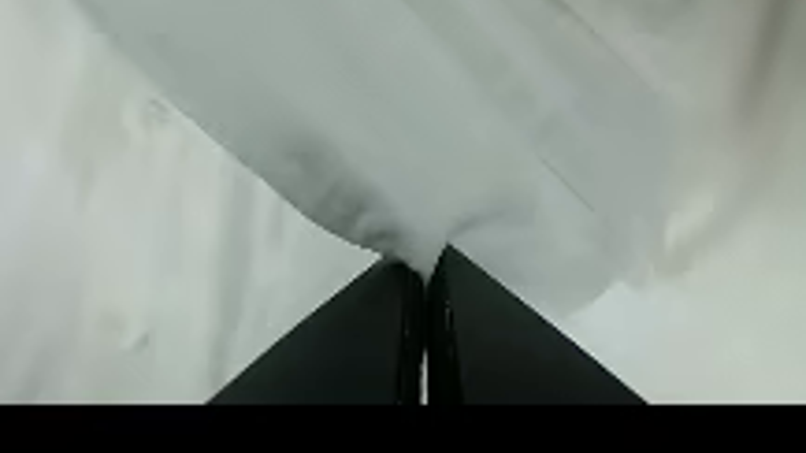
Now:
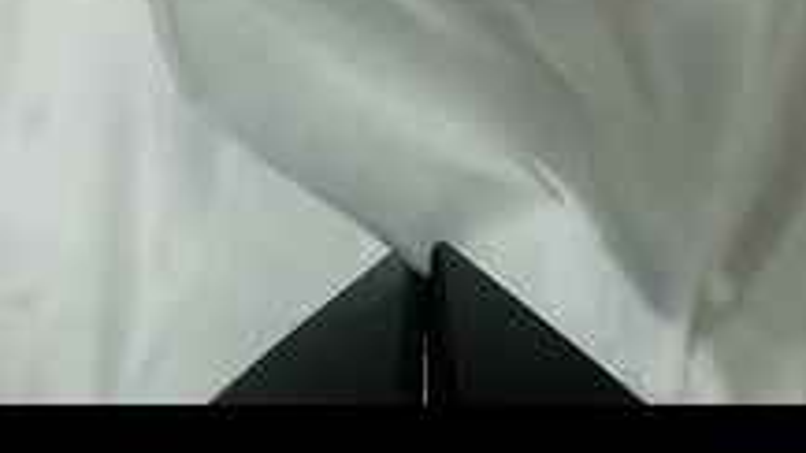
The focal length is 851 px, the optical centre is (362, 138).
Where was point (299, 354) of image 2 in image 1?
on the gripper
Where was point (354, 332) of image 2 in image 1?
on the gripper
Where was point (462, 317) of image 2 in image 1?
on the gripper
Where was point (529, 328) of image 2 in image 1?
on the gripper
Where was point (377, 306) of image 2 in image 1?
on the gripper
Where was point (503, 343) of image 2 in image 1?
on the gripper
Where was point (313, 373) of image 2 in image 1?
on the gripper
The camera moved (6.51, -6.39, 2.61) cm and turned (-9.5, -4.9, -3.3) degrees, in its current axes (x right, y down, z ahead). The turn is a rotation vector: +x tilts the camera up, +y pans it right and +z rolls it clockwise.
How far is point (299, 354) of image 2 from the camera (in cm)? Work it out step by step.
In image 1: it moves with the camera, so can't triangulate
Depth: about 11.3 cm
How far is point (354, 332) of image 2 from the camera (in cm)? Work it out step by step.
In image 1: it moves with the camera, so can't triangulate
Depth: about 12.0 cm
